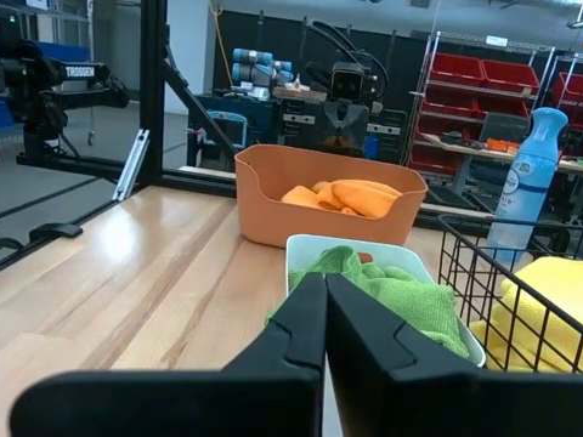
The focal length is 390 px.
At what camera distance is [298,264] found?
40.4cm

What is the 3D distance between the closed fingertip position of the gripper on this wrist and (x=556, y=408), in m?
0.075

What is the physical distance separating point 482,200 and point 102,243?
7.222ft

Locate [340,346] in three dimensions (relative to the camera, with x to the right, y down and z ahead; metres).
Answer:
(0.010, 0.027, 0.084)

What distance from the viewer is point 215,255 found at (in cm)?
51.9

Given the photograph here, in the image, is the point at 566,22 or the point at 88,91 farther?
the point at 566,22

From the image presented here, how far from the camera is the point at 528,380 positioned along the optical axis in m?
0.035

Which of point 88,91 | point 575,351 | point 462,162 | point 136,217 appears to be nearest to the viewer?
point 575,351

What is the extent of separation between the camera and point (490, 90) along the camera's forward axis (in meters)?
3.732

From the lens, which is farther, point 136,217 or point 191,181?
point 191,181

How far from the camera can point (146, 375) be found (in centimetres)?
3.5

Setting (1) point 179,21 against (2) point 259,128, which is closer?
(2) point 259,128

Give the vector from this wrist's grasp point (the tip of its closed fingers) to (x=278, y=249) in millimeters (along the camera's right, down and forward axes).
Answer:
(-28, 25, 455)

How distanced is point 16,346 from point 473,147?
3.074m

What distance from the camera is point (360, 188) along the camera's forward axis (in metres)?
0.576

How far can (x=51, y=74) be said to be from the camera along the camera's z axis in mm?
740

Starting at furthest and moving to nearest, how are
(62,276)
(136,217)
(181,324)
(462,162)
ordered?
(462,162) → (136,217) → (62,276) → (181,324)

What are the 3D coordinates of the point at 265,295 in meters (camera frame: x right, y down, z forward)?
(-0.029, 0.087, 0.446)

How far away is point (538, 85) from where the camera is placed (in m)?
3.714

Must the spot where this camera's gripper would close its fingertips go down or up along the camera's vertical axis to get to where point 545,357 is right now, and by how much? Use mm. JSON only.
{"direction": "down", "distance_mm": 81}

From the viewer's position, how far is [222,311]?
0.405 meters

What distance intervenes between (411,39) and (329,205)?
3.805 m

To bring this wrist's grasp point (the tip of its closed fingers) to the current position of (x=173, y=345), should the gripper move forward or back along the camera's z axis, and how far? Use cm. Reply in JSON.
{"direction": "forward", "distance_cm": 23.9}

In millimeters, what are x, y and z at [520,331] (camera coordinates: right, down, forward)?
(172, 85, 294)

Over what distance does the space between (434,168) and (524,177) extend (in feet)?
10.256

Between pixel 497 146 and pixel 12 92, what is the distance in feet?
9.917

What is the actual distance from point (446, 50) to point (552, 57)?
96.2 cm
